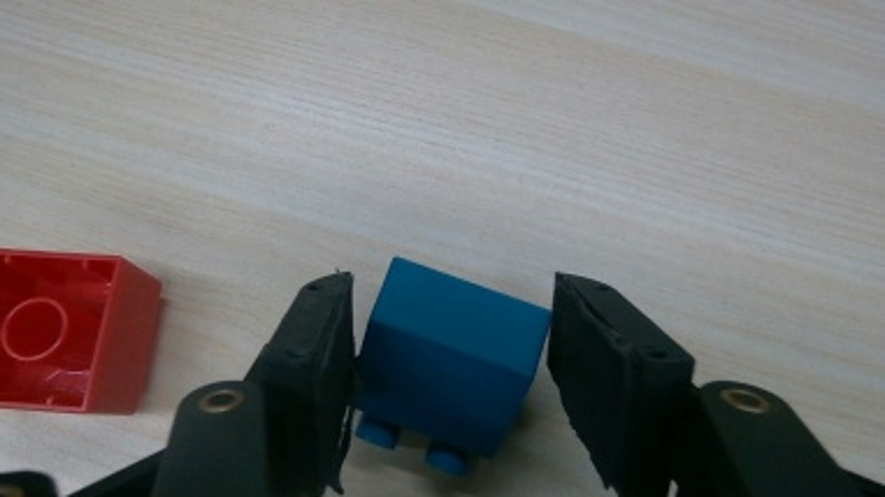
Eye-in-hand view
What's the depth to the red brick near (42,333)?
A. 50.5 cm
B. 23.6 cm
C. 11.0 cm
C. 11.0 cm
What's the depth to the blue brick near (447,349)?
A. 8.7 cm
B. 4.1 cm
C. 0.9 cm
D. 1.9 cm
A. 8.7 cm
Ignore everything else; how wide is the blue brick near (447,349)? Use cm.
3.0 cm
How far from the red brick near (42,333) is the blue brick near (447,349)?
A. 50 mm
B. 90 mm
B. 90 mm
